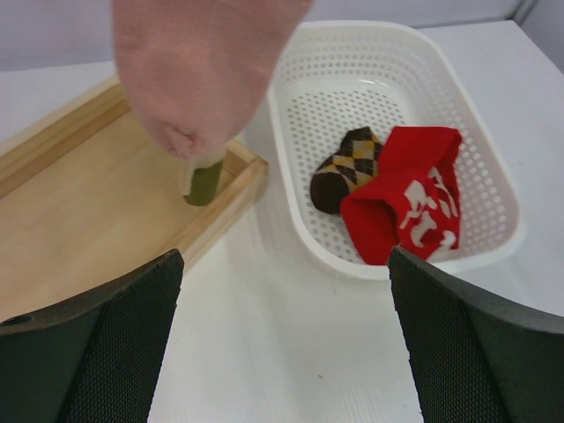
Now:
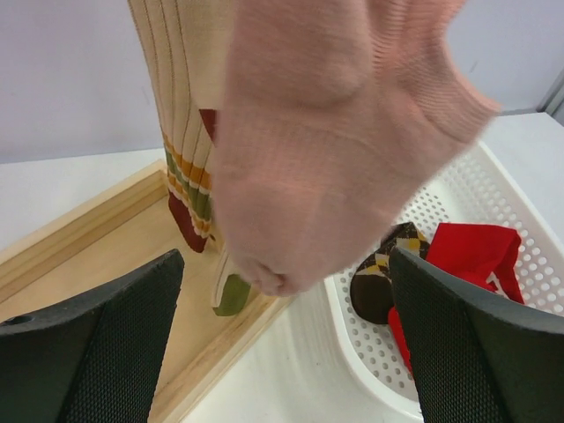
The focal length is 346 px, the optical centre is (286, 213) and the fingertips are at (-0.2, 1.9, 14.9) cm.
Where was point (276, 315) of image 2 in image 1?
[243, 210]
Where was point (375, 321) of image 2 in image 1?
[330, 211]
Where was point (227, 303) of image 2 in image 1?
[197, 194]
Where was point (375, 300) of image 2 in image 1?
[330, 193]
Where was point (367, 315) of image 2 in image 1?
[323, 208]
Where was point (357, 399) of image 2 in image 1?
[313, 274]
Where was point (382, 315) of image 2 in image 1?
[335, 206]
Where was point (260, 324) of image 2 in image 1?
[228, 216]
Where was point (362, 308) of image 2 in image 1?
[319, 202]
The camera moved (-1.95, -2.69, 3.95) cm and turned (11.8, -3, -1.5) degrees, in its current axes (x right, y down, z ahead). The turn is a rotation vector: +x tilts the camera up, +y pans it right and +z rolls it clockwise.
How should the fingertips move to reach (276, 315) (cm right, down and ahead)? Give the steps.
In image 1: (243, 210)
Lens distortion: small
Corrected for the turn = (243, 210) rotated by (-11.8, 3, 1.5) degrees = (260, 281)
Disparity in y = 281 - 315 = -34 px
Pixels from centre = 281 - 213 = 68 px
Depth = (focal length * move down - pixels from centre * move ahead) / disparity = (346 * (-2.69) - 68 * 3.95) / (-34) = (-930.74 - 268.6) / (-34) = -1199.34 / (-34) = 35.3 cm
Right of the camera = (x - centre x) * depth / focal length = (276 - 286) * 35.3 / 346 = -1.0 cm
Down from the camera = (y - centre y) * depth / focal length = (315 - 213) * 35.3 / 346 = 10.4 cm
From the fingertips = (right, down, depth) - fingertips = (-1.0, 10.4, 35.3) - (-0.2, 1.9, 14.9) = (-0.8, 8.5, 20.4) cm
Is that point where the fingertips would close? no
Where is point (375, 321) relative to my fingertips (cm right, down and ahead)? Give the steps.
In image 1: (330, 211)
Lens distortion: small
Corrected for the turn = (330, 211) rotated by (-11.8, 3, 1.5) degrees = (349, 285)
Disparity in y = 285 - 321 = -36 px
Pixels from centre = 285 - 213 = 72 px
Depth = (focal length * move down - pixels from centre * move ahead) / disparity = (346 * (-2.69) - 72 * 3.95) / (-36) = (-930.74 - 284.4) / (-36) = -1215.14 / (-36) = 33.8 cm
Right of the camera = (x - centre x) * depth / focal length = (375 - 286) * 33.8 / 346 = 8.7 cm
Down from the camera = (y - centre y) * depth / focal length = (321 - 213) * 33.8 / 346 = 10.6 cm
From the fingertips = (right, down, depth) - fingertips = (8.7, 10.6, 33.8) - (-0.2, 1.9, 14.9) = (8.9, 8.7, 18.9) cm
Is that point where the fingertips would close? no
